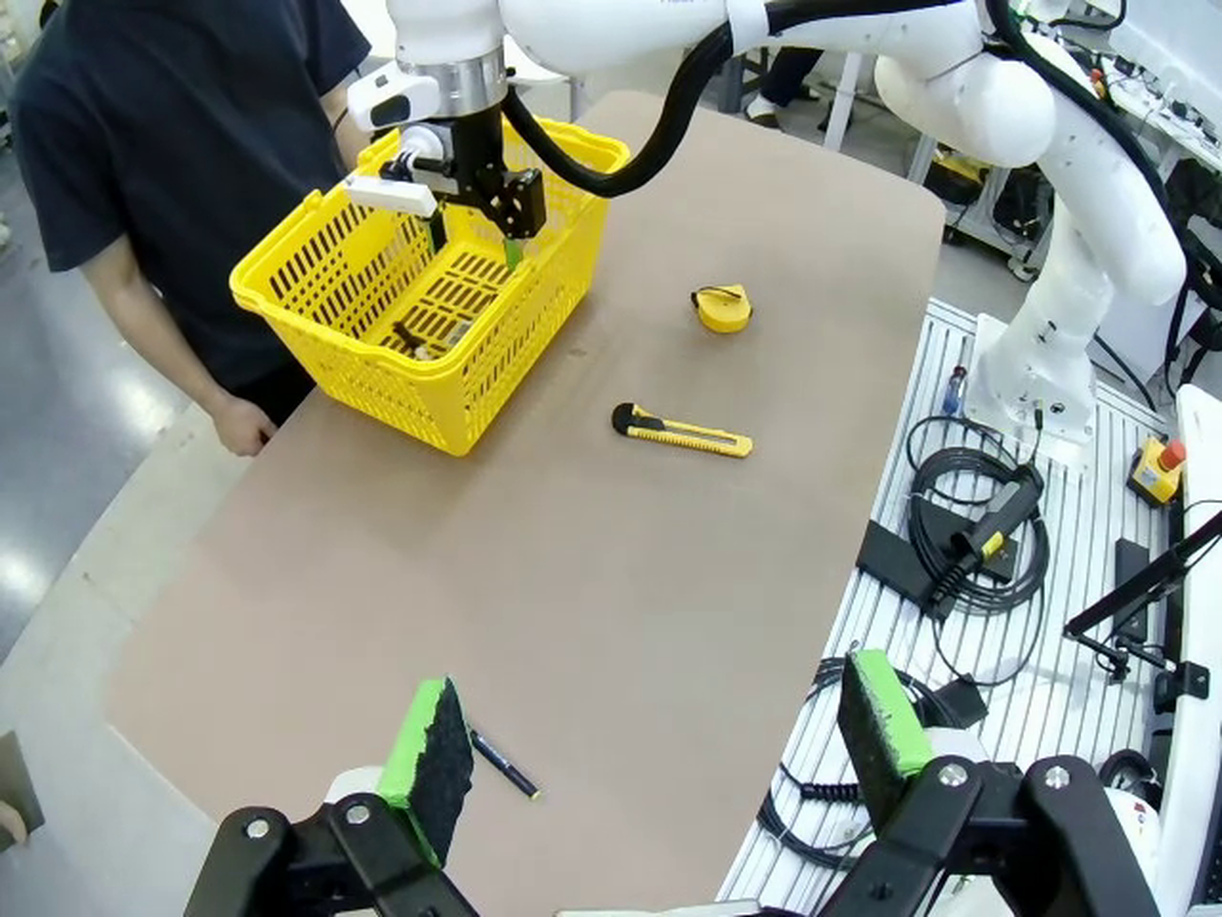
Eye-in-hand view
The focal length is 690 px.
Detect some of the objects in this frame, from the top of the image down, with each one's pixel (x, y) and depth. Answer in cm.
- yellow tape measure: [728, 308], 77.0 cm
- yellow plastic basket: [430, 344], 74.8 cm
- yellow utility knife: [629, 419], 69.9 cm

